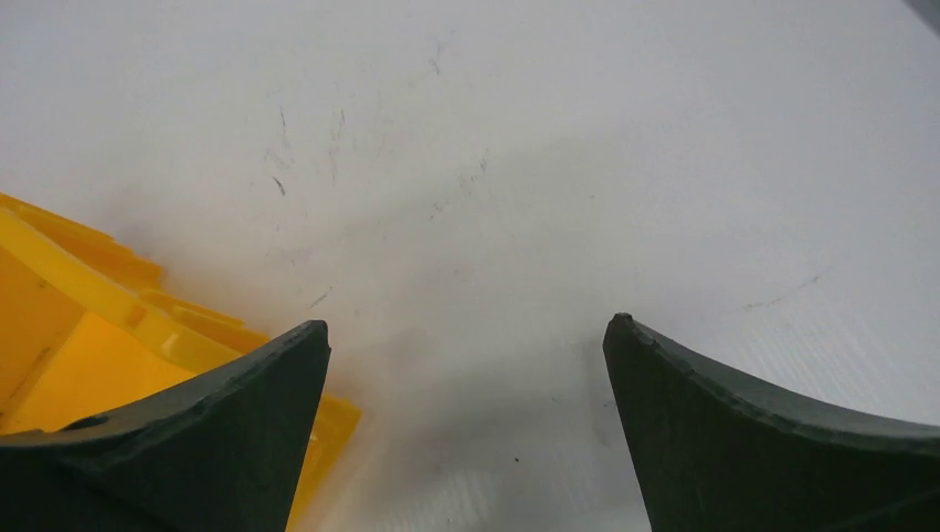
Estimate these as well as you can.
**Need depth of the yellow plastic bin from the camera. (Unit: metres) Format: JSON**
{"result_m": 0.238}

